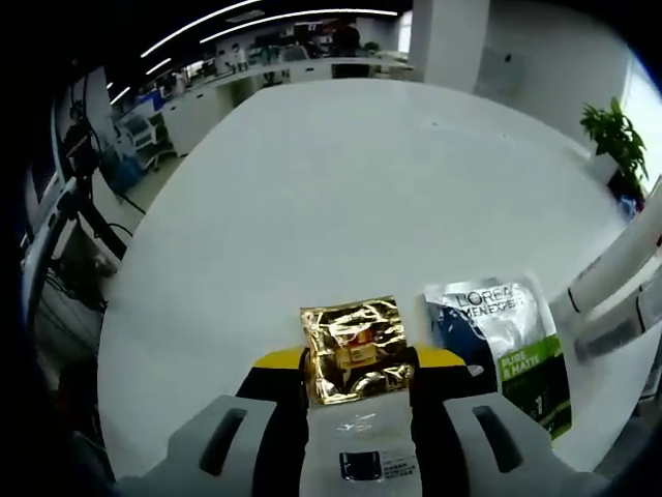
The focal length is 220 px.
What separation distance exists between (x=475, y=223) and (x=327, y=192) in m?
0.15

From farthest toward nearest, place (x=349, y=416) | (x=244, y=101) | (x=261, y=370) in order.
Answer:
(x=244, y=101)
(x=349, y=416)
(x=261, y=370)

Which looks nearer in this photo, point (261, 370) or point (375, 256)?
point (261, 370)

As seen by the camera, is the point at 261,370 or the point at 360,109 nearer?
the point at 261,370

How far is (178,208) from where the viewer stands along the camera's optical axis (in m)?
0.21

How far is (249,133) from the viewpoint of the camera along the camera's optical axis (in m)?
0.33

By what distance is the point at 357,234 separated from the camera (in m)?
0.18

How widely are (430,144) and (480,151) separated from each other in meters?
0.10

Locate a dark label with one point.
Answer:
(360, 461)

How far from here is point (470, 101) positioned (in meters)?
0.57

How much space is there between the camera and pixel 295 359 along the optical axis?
88 millimetres

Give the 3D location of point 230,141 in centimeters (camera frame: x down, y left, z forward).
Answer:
(-20.7, 22.2, 31.2)

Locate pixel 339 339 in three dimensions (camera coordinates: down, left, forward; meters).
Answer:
(0.047, 0.007, 0.118)

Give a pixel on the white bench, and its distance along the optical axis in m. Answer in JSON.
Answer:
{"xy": [341, 197], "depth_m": 0.208}

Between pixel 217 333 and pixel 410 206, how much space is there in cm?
19.7

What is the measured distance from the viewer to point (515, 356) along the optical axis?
11.1 centimetres

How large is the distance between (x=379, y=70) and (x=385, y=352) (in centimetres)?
344.9

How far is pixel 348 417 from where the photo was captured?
102 millimetres

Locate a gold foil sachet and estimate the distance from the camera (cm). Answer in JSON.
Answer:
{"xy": [355, 347], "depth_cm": 11.7}

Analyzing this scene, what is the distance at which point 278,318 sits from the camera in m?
0.14
